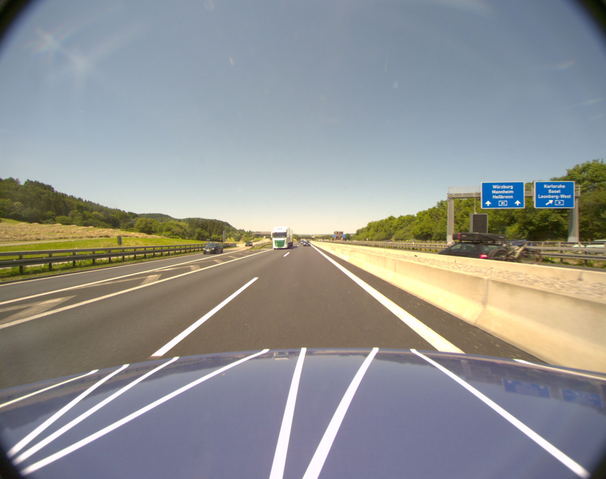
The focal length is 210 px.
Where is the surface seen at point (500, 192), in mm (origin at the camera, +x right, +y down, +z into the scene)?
(25800, -6452, 27985)

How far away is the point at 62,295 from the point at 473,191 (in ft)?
125

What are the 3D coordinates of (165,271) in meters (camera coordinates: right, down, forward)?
(-8.22, 1.76, 12.59)

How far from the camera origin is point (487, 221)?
24.0 metres

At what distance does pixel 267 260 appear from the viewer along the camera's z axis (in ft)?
58.0

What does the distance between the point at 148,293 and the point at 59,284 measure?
5.95 metres

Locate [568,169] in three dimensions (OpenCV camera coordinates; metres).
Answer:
(42.83, -11.75, 34.56)

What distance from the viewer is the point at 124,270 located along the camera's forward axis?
45.9 ft

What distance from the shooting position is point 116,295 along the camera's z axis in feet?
23.2

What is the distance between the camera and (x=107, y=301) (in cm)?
638

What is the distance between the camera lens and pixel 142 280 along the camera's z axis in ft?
32.4

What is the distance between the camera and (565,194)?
28.0 metres

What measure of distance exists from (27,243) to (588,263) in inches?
2233

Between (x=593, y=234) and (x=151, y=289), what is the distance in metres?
49.9

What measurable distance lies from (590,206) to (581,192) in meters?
4.37

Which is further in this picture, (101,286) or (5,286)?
(5,286)

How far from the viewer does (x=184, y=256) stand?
2439 centimetres

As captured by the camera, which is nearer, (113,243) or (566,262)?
(566,262)

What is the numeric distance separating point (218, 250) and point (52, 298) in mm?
21136

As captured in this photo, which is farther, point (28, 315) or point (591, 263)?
point (591, 263)

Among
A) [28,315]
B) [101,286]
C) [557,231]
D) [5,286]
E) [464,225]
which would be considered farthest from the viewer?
[464,225]

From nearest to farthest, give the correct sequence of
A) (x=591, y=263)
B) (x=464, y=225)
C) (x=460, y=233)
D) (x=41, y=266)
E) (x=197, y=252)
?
(x=591, y=263)
(x=41, y=266)
(x=197, y=252)
(x=464, y=225)
(x=460, y=233)

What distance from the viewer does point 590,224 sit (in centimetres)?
2896
